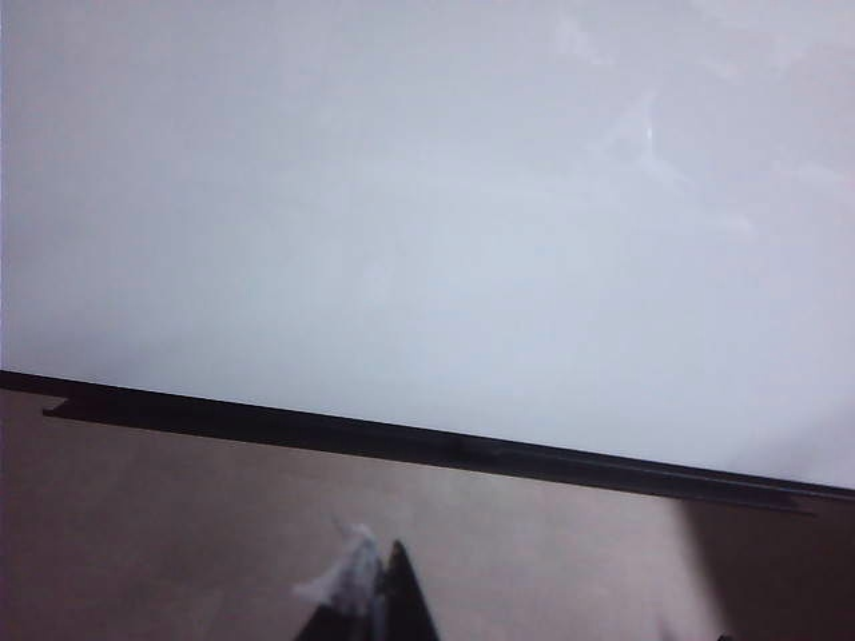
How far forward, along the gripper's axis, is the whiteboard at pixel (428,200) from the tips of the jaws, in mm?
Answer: 323
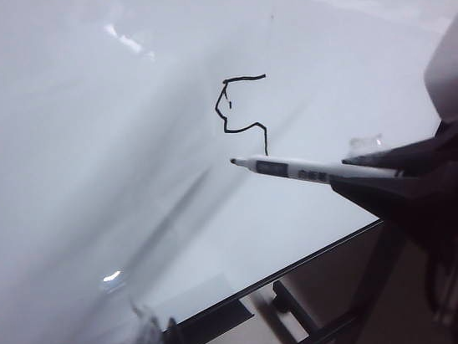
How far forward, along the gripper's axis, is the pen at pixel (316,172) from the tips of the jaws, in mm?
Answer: 170
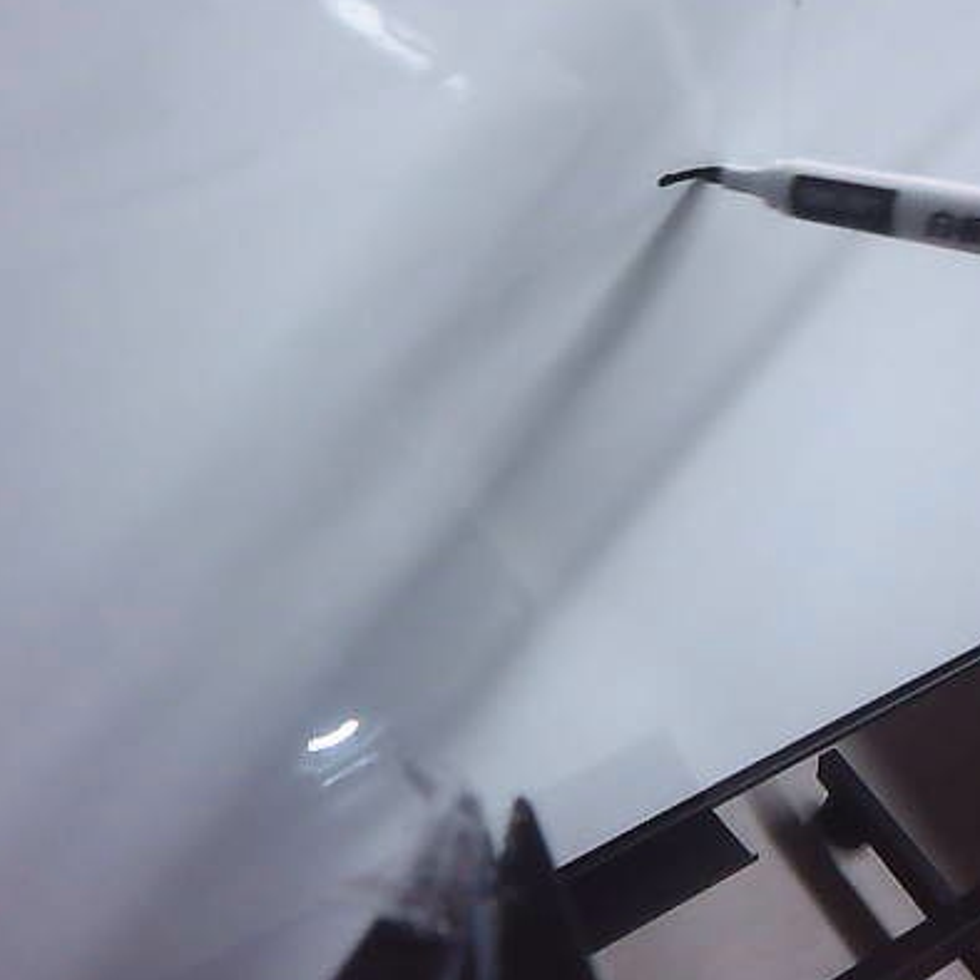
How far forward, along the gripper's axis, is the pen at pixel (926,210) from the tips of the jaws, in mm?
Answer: 182
